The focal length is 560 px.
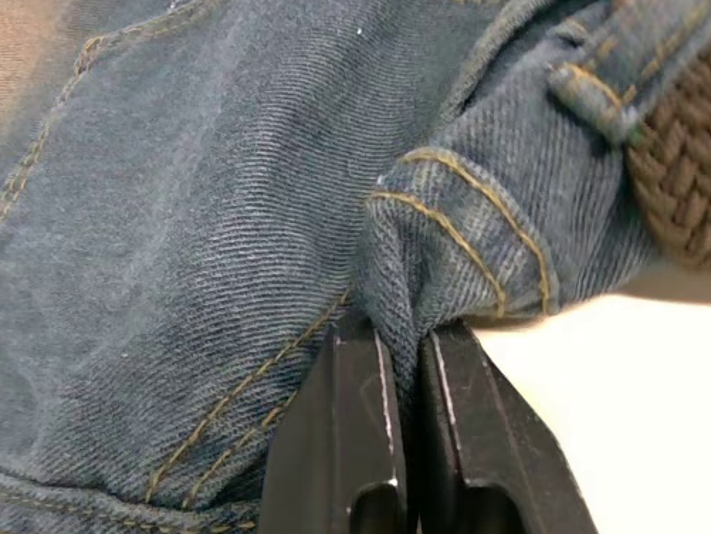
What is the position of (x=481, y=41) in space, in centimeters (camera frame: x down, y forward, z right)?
(-4.2, 10.6, 2.4)

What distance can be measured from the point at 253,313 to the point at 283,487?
3.9cm

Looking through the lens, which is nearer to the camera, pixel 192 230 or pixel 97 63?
pixel 192 230

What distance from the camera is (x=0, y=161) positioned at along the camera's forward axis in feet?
0.55

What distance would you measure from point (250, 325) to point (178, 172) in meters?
0.05

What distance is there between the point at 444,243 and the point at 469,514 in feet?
0.12

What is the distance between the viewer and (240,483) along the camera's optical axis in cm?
8.2

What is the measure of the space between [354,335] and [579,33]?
58mm

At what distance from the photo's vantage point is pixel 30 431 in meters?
0.10

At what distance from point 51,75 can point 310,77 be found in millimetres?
114

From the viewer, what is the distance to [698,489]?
0.286 feet

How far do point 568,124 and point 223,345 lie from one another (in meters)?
0.07

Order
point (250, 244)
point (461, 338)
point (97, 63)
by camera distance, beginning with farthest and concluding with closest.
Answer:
point (97, 63) > point (250, 244) > point (461, 338)

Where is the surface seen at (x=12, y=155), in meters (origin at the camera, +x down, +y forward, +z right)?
(-0.034, 0.168, -0.104)

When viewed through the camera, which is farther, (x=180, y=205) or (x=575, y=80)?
(x=180, y=205)

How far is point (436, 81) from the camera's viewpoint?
12.1 cm

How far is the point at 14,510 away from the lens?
0.09 meters

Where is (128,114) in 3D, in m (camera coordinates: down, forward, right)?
(-0.044, 0.160, -0.065)

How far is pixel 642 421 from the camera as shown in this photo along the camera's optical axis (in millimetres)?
93

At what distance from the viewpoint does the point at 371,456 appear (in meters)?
0.06

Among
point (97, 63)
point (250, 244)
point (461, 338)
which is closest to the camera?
point (461, 338)

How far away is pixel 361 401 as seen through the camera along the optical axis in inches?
2.62
